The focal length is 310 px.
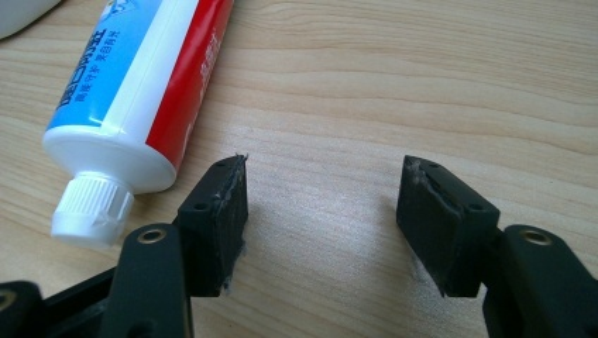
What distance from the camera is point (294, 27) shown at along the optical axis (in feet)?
0.523

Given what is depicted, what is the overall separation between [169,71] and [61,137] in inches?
1.46

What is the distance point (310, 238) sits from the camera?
10.6 centimetres

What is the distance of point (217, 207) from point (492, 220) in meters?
0.059

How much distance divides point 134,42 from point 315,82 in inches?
2.90

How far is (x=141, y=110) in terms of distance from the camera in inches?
3.52

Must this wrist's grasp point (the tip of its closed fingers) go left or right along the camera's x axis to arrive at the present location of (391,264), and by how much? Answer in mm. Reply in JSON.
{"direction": "right", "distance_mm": 22}

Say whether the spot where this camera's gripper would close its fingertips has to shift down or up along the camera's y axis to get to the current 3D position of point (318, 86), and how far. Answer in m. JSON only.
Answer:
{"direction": "up", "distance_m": 0.044}

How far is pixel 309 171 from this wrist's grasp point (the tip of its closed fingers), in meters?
0.009

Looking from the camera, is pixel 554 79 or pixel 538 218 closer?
pixel 538 218

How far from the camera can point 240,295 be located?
9.7cm

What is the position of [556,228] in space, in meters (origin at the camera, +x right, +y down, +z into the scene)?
(0.092, 0.021, 0.108)

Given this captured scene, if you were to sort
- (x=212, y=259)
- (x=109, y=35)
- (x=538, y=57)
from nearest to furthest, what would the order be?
(x=212, y=259) < (x=109, y=35) < (x=538, y=57)

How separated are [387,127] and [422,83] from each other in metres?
0.032

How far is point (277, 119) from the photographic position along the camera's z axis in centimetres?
13.0

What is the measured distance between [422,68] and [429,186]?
0.089 metres

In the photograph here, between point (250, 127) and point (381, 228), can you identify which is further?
point (250, 127)

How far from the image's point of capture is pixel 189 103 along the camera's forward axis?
10.7cm

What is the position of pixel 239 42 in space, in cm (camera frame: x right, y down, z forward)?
(-3.0, -6.3, 15.3)

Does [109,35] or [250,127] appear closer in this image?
[109,35]

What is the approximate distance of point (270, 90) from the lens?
0.138 m

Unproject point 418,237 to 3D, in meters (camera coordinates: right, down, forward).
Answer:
(0.032, 0.019, 0.083)

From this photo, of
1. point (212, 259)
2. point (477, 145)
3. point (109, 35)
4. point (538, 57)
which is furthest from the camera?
point (538, 57)

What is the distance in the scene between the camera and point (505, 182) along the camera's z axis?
0.117 meters

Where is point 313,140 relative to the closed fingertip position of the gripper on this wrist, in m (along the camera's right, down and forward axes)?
(-0.003, -0.018, 0.013)

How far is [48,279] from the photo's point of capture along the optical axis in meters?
0.099
